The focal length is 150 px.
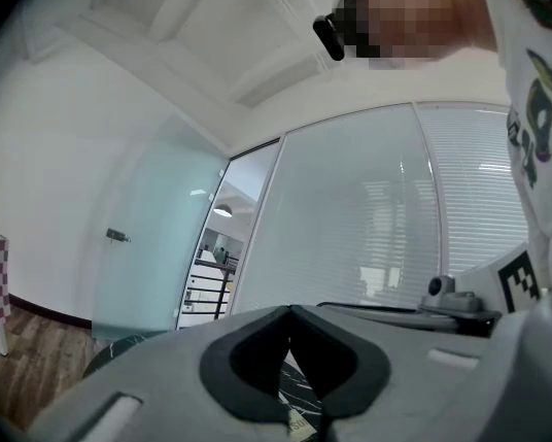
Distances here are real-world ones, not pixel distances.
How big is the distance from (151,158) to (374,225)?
180.5 centimetres

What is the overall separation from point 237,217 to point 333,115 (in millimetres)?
2988

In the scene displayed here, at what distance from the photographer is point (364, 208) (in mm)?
668

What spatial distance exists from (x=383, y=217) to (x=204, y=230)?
5.566ft

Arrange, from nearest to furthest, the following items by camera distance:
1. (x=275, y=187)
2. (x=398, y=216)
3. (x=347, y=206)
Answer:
1. (x=398, y=216)
2. (x=347, y=206)
3. (x=275, y=187)

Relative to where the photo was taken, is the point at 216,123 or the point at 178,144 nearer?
the point at 178,144

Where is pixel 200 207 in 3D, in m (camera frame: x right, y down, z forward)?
(-0.836, -0.154, 1.645)

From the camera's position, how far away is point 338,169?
0.839 m

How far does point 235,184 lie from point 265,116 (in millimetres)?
1013

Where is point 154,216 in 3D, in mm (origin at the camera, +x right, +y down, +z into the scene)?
(-1130, -53, 1271)

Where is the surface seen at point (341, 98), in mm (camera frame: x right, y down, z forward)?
(539, -1075, 1089)

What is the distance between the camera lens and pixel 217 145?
1.756m

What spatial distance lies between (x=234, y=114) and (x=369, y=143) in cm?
194.8

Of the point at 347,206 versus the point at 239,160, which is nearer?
the point at 347,206

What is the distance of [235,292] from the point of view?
0.953 metres

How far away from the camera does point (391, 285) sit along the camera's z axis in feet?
1.566

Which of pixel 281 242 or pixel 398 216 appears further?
pixel 281 242

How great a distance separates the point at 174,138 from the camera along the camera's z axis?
1352 mm

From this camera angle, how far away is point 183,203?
4.904 feet

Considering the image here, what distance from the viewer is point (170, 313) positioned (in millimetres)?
1330

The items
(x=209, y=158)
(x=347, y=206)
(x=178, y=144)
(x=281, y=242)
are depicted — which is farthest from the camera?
(x=209, y=158)

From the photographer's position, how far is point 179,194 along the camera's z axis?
1456 mm

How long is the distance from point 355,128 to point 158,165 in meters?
1.677
